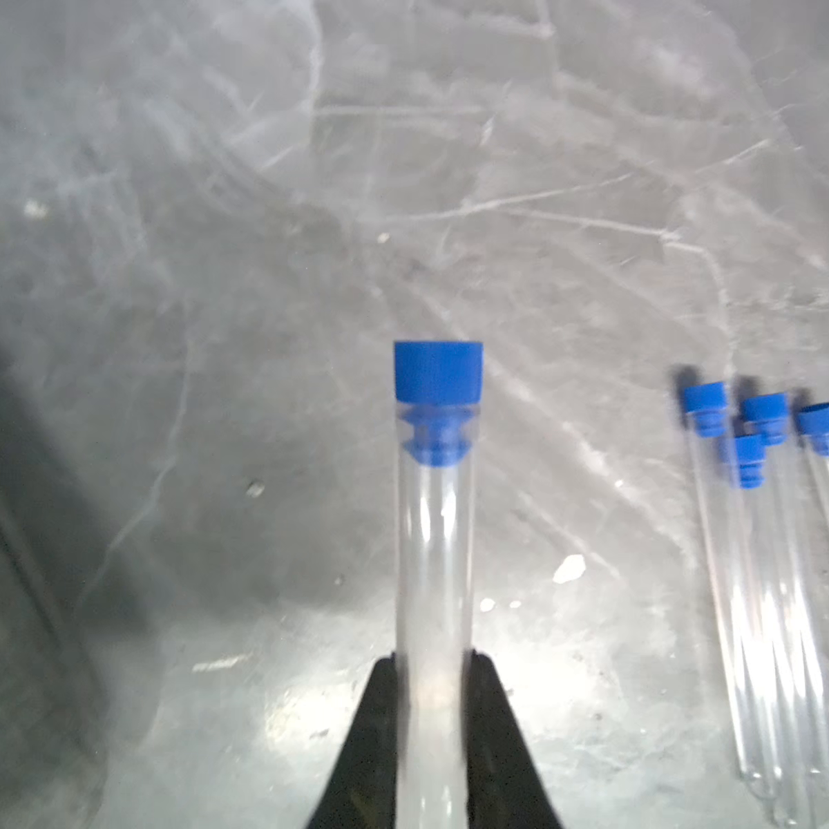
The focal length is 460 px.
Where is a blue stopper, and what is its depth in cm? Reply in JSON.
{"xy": [820, 421], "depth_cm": 20.4}
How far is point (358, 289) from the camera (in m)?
0.17
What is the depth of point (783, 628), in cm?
20.5
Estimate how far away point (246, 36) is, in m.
0.16
